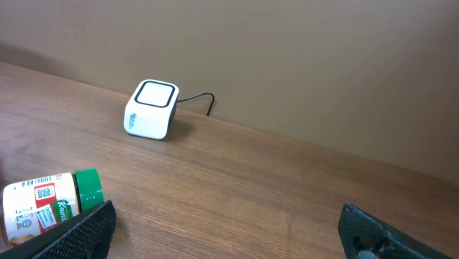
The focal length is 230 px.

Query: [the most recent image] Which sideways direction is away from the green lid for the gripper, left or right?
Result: right
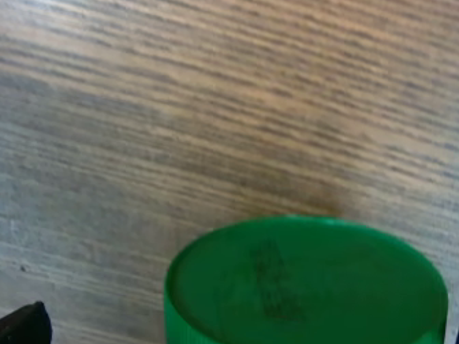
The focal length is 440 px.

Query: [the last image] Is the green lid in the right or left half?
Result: right
